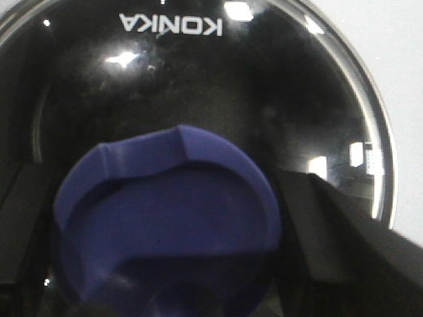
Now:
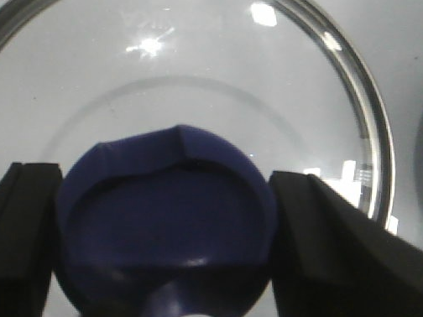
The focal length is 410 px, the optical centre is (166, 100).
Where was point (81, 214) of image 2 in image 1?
on the gripper
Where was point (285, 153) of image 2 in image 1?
out of view
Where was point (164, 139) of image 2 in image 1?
on the gripper
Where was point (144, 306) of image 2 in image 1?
on the gripper
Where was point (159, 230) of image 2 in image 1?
moved
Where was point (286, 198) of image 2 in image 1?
on the gripper
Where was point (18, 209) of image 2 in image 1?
on the gripper
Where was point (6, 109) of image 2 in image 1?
out of view
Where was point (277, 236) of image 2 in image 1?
on the gripper
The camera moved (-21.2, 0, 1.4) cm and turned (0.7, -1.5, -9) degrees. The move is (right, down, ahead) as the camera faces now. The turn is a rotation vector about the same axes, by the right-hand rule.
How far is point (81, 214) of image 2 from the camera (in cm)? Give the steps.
Same point in image 1: it moves with the camera, so can't triangulate
Depth by eye ≈ 9.0 cm
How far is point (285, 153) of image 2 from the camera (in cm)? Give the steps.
Same point in image 1: out of view, so can't triangulate
Depth by eye ≈ 23.1 cm
